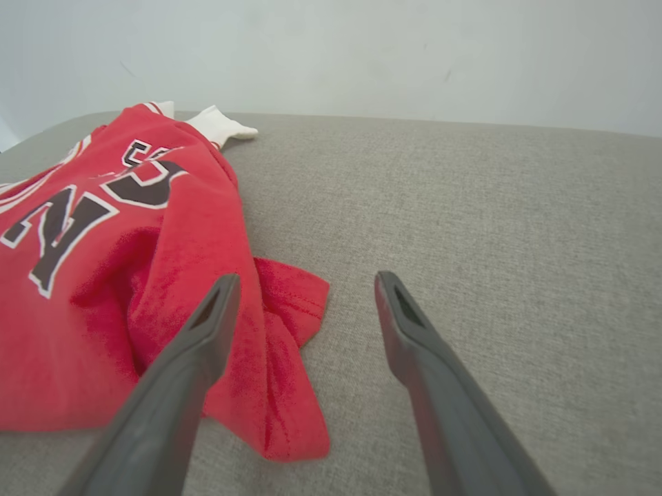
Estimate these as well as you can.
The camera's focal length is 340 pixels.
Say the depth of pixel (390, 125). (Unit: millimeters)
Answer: 311 mm.
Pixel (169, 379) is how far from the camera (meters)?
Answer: 0.066 m.
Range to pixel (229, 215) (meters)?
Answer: 0.145 m.
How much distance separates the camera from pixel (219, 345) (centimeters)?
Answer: 8.4 cm.
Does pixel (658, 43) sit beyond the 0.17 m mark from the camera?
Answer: Yes.
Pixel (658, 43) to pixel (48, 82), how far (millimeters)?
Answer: 1035 mm.
